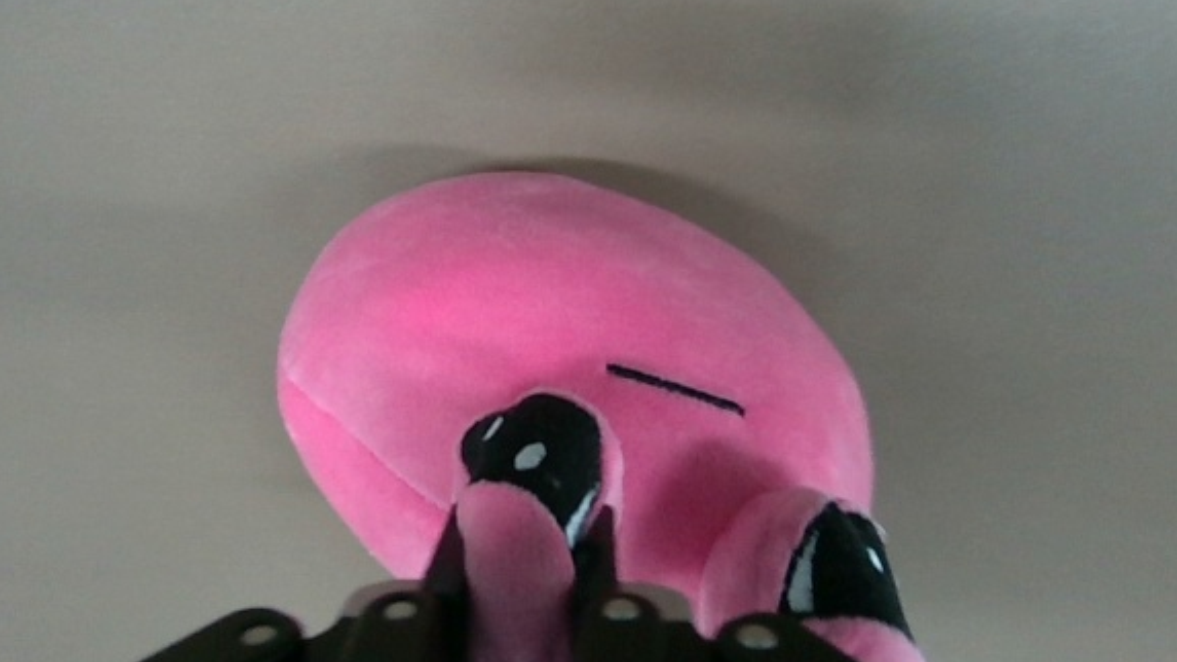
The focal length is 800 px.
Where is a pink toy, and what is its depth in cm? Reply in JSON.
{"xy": [524, 352], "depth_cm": 20.3}
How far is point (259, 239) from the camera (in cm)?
29.7
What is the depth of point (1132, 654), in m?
0.389
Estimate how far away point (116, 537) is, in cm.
35.0
